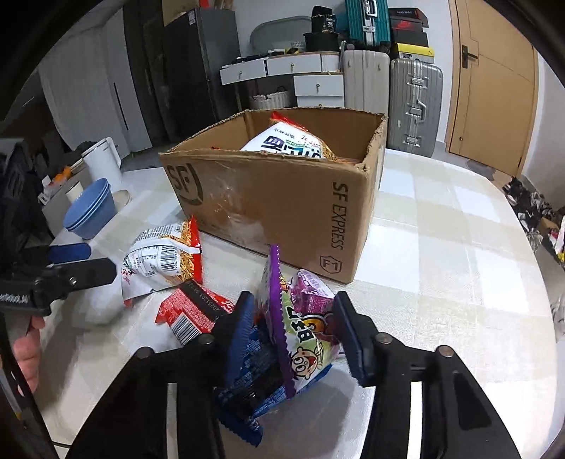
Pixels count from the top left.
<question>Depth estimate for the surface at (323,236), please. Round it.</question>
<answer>16cm</answer>
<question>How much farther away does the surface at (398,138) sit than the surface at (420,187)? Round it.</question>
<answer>101cm</answer>
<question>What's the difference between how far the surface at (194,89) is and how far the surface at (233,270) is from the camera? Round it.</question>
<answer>134cm</answer>
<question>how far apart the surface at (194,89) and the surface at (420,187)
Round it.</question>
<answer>223cm</answer>
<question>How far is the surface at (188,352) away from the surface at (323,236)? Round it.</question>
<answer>12cm</answer>
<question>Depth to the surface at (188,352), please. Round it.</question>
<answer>7cm</answer>
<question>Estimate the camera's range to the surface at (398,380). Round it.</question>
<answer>5cm</answer>
